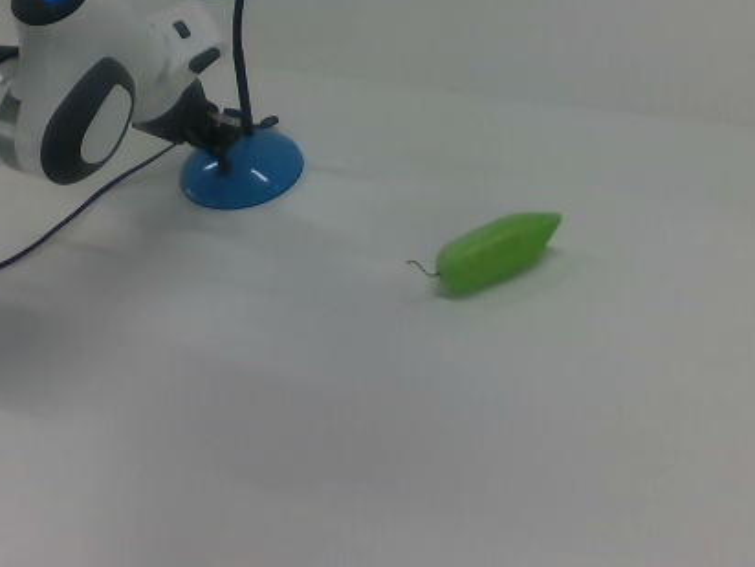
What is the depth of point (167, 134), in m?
1.080
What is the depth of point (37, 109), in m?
0.894
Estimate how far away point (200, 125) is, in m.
1.112
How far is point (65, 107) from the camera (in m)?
0.898
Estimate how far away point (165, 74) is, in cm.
100.4
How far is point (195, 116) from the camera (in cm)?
108.0
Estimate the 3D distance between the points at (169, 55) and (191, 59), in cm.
2.0
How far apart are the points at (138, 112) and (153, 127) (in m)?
0.050
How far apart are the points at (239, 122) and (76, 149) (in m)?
0.241
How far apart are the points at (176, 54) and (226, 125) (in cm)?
12.9
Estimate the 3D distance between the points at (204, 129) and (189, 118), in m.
0.049
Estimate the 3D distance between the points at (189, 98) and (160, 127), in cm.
4.0
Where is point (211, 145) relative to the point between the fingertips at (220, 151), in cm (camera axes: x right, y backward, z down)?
-0.5, 5.1, -0.7
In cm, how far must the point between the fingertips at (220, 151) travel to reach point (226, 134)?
9.6
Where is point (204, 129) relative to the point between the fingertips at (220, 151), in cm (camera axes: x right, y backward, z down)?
-0.8, 9.4, -2.4
